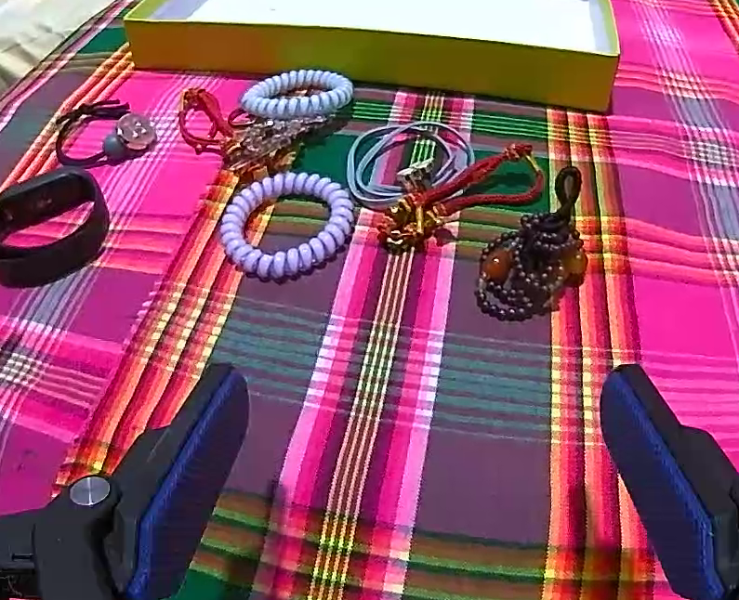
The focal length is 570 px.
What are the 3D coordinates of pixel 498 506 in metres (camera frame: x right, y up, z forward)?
(0.035, -0.059, 0.152)

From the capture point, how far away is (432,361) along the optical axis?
0.18 m

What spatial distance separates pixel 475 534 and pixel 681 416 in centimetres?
7.8

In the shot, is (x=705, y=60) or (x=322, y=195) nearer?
(x=322, y=195)

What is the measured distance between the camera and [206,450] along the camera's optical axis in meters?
0.10

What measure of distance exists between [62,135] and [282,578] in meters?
0.25

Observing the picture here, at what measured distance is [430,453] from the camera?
16.4 centimetres

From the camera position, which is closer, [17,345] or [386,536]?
[386,536]

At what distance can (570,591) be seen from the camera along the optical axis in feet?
0.44

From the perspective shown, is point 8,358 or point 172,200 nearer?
point 8,358

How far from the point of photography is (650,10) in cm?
33.6

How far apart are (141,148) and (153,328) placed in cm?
10.8

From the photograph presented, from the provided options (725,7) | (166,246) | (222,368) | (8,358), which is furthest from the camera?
(725,7)

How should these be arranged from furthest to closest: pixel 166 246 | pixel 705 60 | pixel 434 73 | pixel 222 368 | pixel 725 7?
pixel 725 7 > pixel 705 60 > pixel 434 73 > pixel 166 246 > pixel 222 368

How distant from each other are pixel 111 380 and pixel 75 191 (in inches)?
4.09

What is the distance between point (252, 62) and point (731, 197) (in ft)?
0.83

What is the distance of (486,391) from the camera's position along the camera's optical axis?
177mm

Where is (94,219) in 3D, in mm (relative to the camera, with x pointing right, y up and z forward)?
(-116, 30, 219)

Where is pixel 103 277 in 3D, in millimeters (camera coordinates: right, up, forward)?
(-107, 6, 213)

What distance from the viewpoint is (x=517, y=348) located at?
18.6 cm

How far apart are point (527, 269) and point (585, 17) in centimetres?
23.7

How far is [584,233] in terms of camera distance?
0.701 feet

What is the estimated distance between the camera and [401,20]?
0.32 metres
